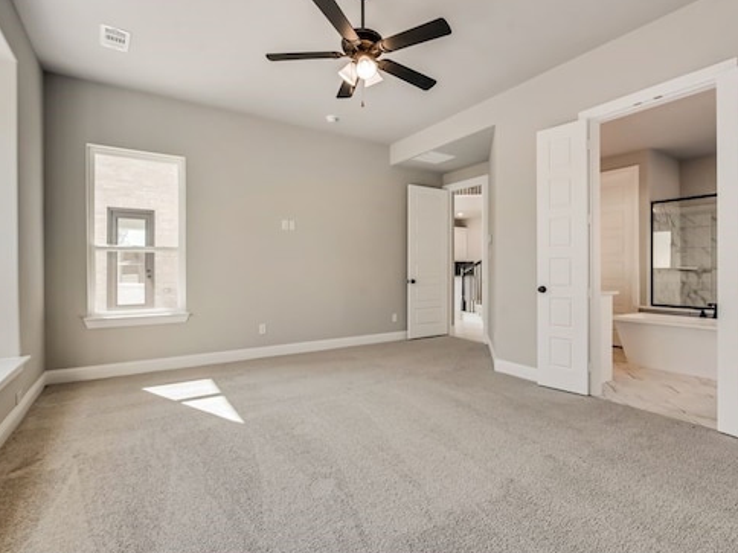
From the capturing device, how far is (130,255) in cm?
432

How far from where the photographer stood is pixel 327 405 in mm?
3192

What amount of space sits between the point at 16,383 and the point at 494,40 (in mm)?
4390

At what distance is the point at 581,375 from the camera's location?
327 cm

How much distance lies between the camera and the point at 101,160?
4.15 meters

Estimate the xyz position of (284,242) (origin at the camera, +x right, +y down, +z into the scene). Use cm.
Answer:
(-105, -43, 505)

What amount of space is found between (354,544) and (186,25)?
11.5ft

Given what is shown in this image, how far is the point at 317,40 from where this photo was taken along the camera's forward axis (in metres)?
3.10

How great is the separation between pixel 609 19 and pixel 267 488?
380cm

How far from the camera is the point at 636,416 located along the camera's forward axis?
2.80 metres

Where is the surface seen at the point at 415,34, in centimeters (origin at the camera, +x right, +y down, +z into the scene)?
(29, -143, 226)

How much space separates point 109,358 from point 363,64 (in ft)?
12.3

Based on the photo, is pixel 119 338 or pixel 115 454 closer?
pixel 115 454

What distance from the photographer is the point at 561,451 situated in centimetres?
230

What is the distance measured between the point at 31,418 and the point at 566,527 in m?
3.61

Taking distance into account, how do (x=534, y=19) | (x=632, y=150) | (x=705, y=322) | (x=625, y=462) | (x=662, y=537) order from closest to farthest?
1. (x=662, y=537)
2. (x=625, y=462)
3. (x=534, y=19)
4. (x=705, y=322)
5. (x=632, y=150)

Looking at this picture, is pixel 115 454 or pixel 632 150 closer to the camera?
pixel 115 454

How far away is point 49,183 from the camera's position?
153 inches

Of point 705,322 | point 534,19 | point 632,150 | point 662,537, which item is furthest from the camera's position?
point 632,150

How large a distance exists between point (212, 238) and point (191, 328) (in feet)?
3.39

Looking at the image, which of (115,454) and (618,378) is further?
(618,378)

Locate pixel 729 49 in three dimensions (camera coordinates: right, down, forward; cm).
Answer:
(239, -150, 237)

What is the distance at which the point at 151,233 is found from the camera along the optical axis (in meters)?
4.38
